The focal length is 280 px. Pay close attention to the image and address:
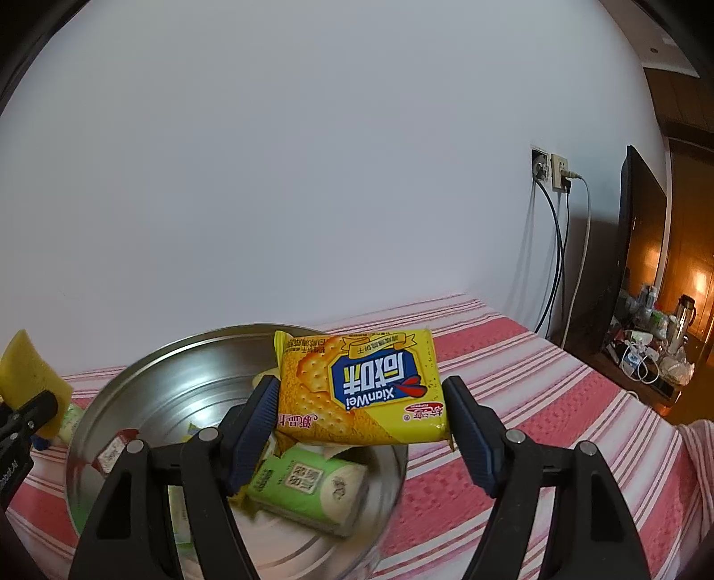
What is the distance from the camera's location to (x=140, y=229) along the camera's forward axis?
271 millimetres

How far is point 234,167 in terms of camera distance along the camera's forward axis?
29.2cm

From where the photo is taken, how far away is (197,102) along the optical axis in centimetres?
23.5

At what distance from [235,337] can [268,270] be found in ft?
0.413

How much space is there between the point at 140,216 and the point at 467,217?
0.512 m

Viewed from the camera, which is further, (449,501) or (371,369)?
(449,501)

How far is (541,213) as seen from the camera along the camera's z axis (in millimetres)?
514

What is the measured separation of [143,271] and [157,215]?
0.080 m

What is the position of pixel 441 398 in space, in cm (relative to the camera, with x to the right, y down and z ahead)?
(3.2, 3.7, 10.0)

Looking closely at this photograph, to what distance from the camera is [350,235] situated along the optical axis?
385 mm

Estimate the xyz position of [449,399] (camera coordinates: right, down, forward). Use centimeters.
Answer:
(3.5, 3.7, 9.8)

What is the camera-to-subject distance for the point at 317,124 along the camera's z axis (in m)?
0.306

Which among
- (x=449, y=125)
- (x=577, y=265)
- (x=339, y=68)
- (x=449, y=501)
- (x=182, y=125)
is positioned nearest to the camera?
(x=449, y=501)

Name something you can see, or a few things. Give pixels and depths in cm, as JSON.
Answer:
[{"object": "tin", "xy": [147, 370], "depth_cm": 20.9}, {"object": "yellow cracker packet", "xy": [362, 386], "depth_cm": 10.8}]

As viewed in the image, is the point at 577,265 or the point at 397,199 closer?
the point at 397,199

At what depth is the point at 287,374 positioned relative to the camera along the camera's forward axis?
0.115 metres

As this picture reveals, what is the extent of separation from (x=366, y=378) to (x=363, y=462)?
9.8cm

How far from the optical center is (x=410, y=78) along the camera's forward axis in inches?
12.37
